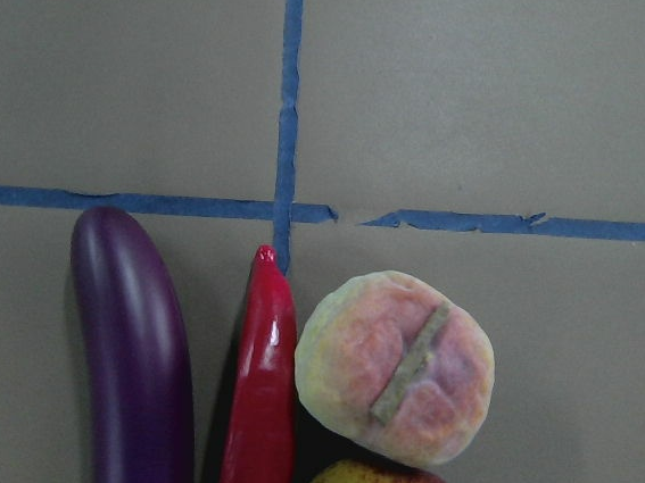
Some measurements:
Q1. Compute the depth of the eggplant at (131, 356) in camera coordinates. Answer in mm.
A1. 219 millimeters

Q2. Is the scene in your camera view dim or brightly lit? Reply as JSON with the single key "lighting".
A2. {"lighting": "dim"}

Q3. How far back from the lens is point (75, 305), in mm?
A3. 254 millimeters

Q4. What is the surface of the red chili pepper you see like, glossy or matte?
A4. The red chili pepper has a smooth, glossy surface with bright highlights.

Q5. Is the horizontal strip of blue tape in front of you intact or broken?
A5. The horizontal strip of blue tape is broken, with a torn gap in it.

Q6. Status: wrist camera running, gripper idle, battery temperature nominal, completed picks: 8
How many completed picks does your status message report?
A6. The status message reports 8 completed picks.

